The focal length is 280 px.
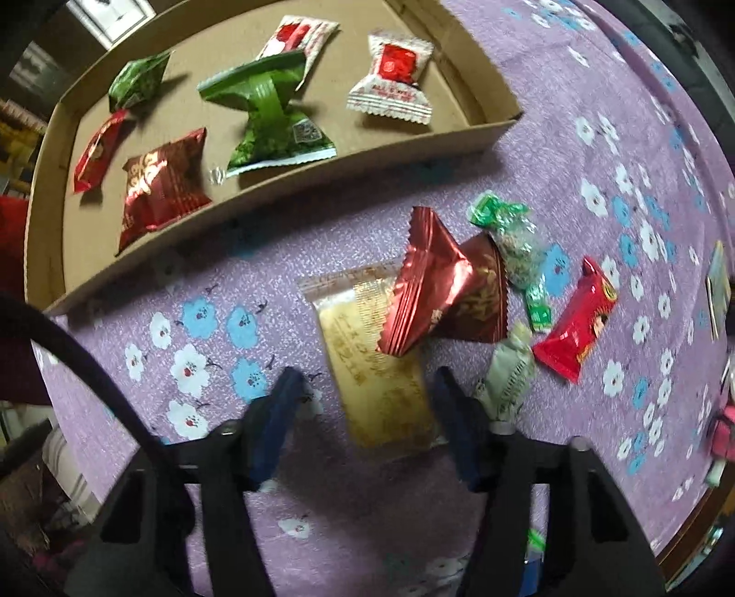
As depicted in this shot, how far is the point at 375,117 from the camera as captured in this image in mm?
120

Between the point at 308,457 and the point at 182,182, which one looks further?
the point at 308,457

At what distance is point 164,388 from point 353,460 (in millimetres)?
106

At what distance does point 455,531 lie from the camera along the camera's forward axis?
0.391ft

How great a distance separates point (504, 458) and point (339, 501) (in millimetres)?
98

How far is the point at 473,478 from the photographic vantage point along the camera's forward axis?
0.204 feet

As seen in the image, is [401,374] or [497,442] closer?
[497,442]

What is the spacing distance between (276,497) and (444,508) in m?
0.091

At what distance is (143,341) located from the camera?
0.119 m

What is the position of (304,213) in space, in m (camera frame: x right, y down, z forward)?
(-0.028, -0.041, 0.123)

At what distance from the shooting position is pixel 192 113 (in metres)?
0.115

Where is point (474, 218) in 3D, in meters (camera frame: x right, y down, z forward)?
(0.052, -0.040, 0.123)

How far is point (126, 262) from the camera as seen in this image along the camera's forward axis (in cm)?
9.5

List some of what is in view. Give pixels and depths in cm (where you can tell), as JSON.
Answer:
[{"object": "purple flowered cloth", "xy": [573, 115], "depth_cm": 12.2}, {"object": "cardboard tray", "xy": [486, 137], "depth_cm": 10.1}, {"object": "flat yellow packet", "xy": [377, 376]}, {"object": "dark red wrapper", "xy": [432, 280], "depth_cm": 8.9}]

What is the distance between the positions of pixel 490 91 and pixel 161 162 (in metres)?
0.151

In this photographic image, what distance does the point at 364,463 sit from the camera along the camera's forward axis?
12.0cm

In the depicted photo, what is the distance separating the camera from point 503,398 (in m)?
0.101
